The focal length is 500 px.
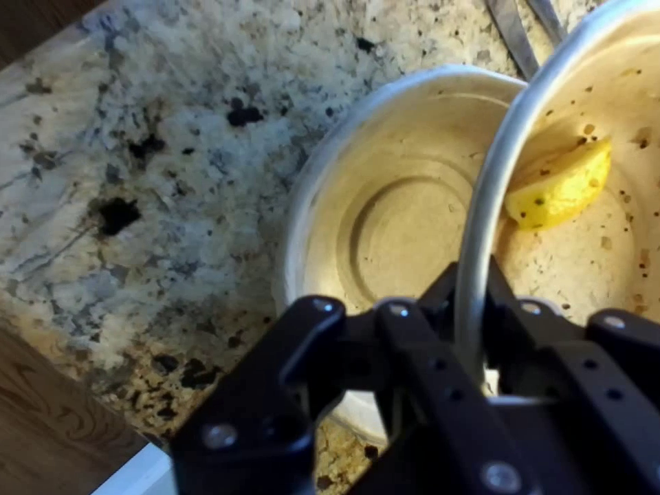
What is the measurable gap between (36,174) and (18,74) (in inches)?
1.67

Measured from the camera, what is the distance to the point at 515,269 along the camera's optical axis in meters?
0.23

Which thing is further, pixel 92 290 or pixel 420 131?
pixel 420 131

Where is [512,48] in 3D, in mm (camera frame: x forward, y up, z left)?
(305, 124, -114)

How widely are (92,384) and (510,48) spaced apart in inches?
11.93

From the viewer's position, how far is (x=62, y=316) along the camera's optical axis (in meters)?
0.25

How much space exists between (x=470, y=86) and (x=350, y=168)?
75 millimetres

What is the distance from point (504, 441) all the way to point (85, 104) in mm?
234

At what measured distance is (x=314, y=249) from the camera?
0.26m

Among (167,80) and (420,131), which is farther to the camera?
(420,131)

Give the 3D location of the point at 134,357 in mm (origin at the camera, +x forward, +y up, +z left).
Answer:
(269, -57, 100)

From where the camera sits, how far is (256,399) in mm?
95

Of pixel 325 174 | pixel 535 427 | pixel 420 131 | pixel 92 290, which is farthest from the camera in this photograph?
pixel 420 131

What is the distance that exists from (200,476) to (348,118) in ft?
0.62

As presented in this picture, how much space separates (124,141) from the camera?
247 mm

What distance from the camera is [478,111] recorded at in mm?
271

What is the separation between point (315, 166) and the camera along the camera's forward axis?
230mm

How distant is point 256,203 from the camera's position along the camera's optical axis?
0.27 meters

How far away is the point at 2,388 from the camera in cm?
107.2

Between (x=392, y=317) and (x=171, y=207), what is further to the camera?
(x=171, y=207)

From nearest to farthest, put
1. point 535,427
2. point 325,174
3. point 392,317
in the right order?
1. point 535,427
2. point 392,317
3. point 325,174

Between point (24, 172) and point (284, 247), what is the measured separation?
120mm

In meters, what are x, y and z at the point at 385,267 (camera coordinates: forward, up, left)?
(0.302, -0.012, -0.034)
